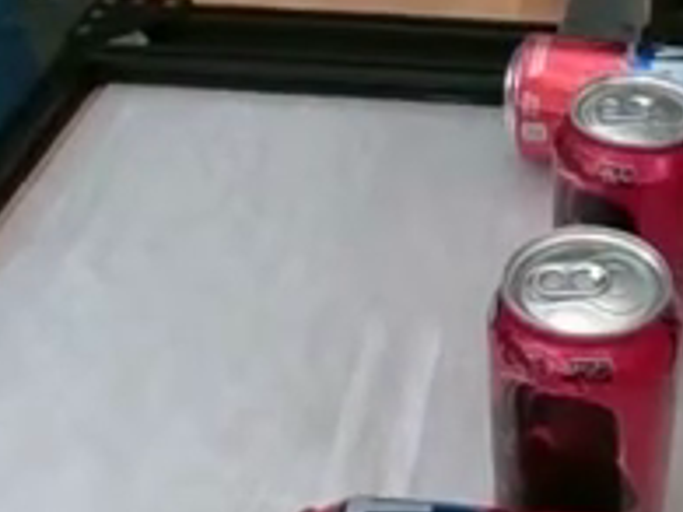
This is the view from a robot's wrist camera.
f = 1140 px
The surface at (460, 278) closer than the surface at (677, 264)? no
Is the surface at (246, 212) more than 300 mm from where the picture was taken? yes
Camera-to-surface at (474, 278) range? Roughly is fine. 553 mm
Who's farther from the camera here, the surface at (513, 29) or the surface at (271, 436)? the surface at (513, 29)
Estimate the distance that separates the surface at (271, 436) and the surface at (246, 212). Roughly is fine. 163 mm
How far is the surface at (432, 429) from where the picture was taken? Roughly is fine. 479 mm
